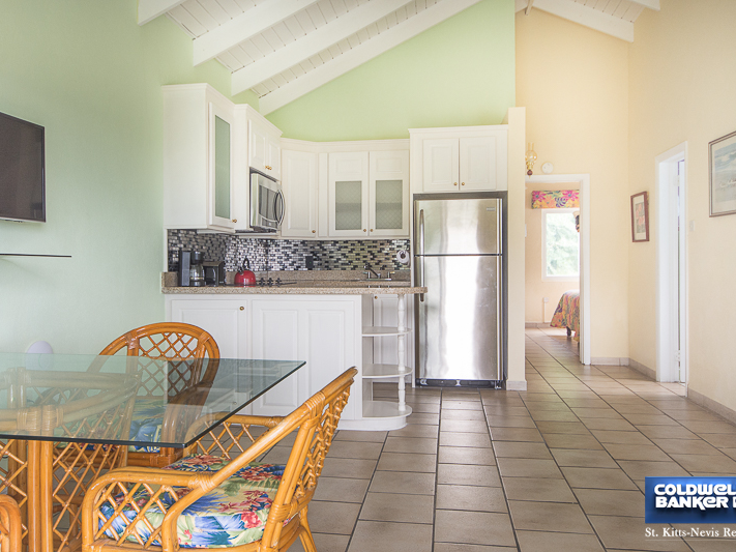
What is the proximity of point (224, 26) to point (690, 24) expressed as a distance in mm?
3491

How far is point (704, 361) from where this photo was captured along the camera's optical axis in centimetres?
412

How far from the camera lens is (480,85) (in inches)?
208

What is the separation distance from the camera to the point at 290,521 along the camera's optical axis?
1462 millimetres

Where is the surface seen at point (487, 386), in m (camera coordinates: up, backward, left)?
(-0.95, -4.86, -1.02)

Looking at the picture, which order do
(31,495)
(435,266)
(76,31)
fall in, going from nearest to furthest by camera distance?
1. (31,495)
2. (76,31)
3. (435,266)

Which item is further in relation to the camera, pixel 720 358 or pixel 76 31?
pixel 720 358

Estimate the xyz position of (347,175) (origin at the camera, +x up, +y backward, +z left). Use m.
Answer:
(0.96, -5.35, 0.20)

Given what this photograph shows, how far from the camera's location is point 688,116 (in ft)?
14.4

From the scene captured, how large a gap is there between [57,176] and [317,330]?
5.59 feet

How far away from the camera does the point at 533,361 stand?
6.10m

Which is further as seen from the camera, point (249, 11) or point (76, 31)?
point (249, 11)

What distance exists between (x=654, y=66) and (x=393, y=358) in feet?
11.4

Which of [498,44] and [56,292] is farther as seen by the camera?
[498,44]

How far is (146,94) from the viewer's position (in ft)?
11.1

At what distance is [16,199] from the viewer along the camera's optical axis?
7.40 ft

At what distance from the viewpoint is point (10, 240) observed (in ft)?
7.61

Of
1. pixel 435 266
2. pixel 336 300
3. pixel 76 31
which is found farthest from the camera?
pixel 435 266

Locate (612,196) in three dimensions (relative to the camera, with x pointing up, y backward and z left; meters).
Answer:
(0.81, -5.82, -2.49)

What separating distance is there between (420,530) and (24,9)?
2742mm

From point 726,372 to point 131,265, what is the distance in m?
3.86

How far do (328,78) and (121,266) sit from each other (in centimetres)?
315

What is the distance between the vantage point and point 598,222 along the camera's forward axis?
5861 mm
